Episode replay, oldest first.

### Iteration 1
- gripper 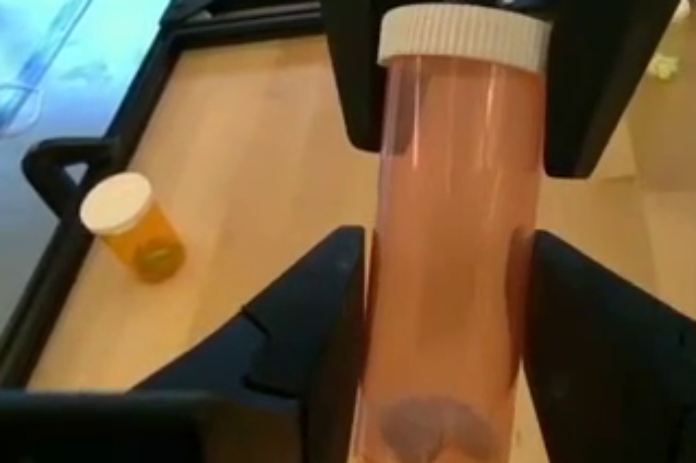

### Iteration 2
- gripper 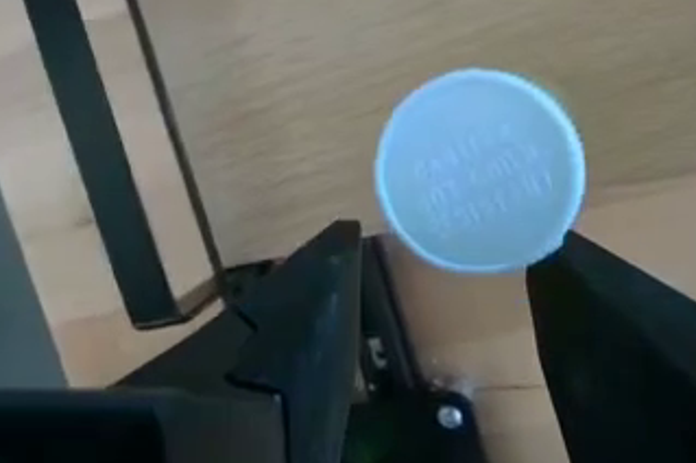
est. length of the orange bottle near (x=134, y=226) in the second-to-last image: 7.5 centimetres
